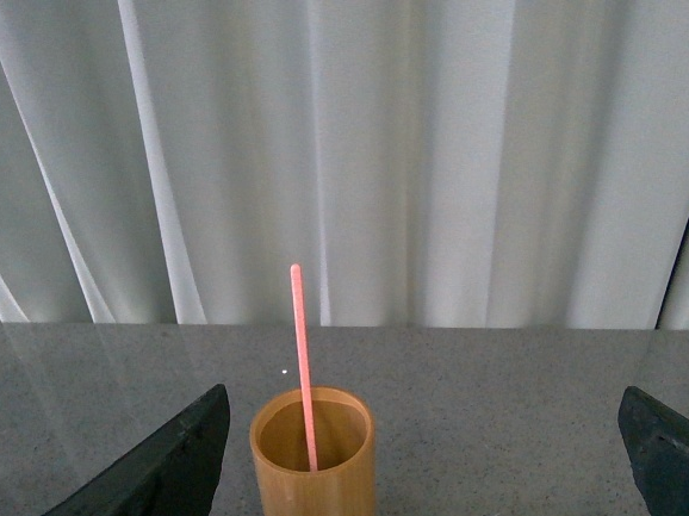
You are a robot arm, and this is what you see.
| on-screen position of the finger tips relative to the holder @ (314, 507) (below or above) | above |
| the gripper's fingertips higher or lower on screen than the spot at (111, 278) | lower |
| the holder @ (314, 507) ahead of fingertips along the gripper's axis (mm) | 111 |
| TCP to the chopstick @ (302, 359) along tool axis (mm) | 189 |
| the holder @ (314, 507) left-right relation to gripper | left |
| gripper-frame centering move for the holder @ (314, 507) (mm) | left by 46 and down by 192 |
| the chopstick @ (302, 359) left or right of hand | left |
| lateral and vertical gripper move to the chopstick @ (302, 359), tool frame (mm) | left by 60 and down by 138 |
